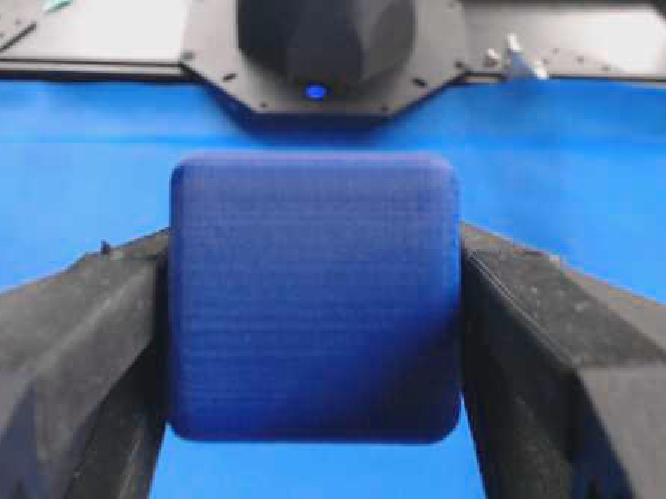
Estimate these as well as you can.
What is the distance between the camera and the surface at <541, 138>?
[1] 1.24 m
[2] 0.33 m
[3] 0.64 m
[3] 0.64 m
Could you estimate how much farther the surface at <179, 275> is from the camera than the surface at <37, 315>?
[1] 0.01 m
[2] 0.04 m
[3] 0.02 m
[2] 0.04 m
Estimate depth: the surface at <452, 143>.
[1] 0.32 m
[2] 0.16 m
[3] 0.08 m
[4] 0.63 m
[4] 0.63 m
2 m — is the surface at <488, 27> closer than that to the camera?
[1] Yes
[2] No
[1] Yes
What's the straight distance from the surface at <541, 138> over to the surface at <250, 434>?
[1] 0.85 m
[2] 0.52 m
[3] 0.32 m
[2] 0.52 m
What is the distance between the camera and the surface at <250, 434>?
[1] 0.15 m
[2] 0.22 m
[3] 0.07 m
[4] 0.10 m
[1] 0.15 m
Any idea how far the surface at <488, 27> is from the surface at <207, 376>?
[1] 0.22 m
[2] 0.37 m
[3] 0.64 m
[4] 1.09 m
[3] 0.64 m
